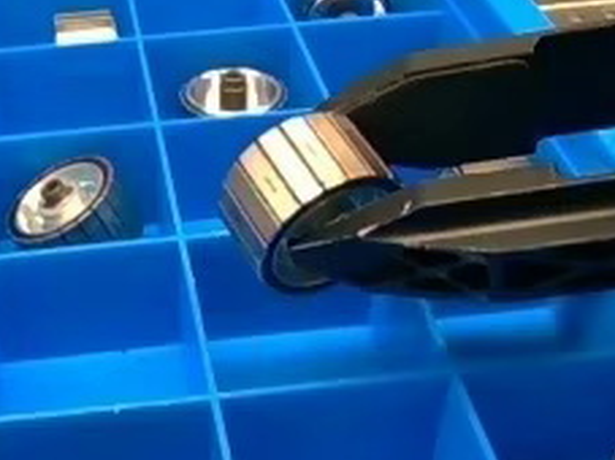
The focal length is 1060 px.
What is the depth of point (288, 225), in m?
0.203
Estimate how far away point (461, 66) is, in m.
0.217
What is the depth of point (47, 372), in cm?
26.9
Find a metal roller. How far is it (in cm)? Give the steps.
Position in the image: (312, 169)
Edge pixels: (252, 260), (351, 128)
Size in pixels = √((351 - 252)² + (260 - 128)²) = 165 px
Physical size ≈ 3.3 cm
Depth = focal length · physical size / size in pixels = 1060 · 3.3 / 165 = 21.2 cm
